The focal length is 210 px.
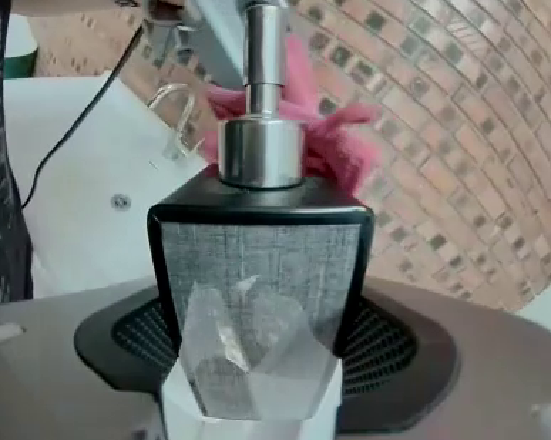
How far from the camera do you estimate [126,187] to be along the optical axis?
0.503 meters

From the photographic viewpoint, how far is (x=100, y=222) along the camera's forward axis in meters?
0.421

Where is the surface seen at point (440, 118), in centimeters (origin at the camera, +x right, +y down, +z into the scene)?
(40.1, -22.0, 40.6)

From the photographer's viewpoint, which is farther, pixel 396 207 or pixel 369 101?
pixel 396 207

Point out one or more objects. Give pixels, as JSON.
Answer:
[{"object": "soap dispenser", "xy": [261, 248]}]

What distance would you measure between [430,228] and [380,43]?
1.657ft

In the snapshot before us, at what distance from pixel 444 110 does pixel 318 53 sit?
1.114 ft

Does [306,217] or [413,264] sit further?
[413,264]

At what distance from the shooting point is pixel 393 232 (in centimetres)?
58.8

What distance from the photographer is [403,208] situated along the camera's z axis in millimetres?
546

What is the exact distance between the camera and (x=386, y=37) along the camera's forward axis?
0.350 m

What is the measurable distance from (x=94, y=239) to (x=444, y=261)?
3.058 ft

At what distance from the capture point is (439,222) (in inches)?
20.93

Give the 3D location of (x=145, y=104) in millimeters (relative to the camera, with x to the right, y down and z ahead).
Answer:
(-482, -406, 635)

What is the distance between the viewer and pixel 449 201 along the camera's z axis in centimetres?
49.5

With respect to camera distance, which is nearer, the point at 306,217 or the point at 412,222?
the point at 306,217

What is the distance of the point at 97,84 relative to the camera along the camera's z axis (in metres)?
0.554

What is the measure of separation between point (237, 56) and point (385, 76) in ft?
1.577
